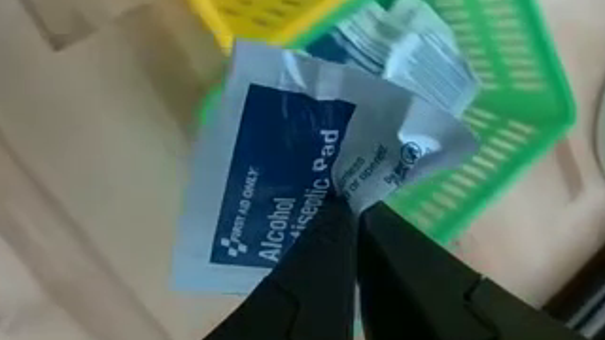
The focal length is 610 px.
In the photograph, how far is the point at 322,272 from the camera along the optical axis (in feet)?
0.25

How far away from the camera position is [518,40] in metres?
0.28

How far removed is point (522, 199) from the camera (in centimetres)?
36.9

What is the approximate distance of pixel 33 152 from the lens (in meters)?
0.24

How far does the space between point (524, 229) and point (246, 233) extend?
0.29 metres

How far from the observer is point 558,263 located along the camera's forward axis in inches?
15.59

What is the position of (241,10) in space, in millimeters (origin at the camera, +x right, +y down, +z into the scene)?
(-24, -63, 242)

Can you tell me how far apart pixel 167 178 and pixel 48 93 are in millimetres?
59

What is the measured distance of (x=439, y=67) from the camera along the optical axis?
0.29 meters

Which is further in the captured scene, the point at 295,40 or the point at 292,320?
the point at 295,40

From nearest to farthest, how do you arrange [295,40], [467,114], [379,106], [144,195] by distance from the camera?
[379,106], [295,40], [144,195], [467,114]

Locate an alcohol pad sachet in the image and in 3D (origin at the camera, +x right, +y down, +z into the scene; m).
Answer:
(273,178), at (-0.005, 0.001, 0.115)

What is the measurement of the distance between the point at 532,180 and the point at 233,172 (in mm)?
295

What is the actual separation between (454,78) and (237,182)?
0.677 ft

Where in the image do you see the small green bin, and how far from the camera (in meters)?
[501, 38], 0.285 meters

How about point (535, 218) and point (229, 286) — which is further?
point (535, 218)

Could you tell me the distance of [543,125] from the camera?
0.29 meters

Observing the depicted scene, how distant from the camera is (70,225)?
0.824ft

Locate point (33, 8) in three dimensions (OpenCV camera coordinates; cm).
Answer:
(-10.0, -6.0, 22.7)
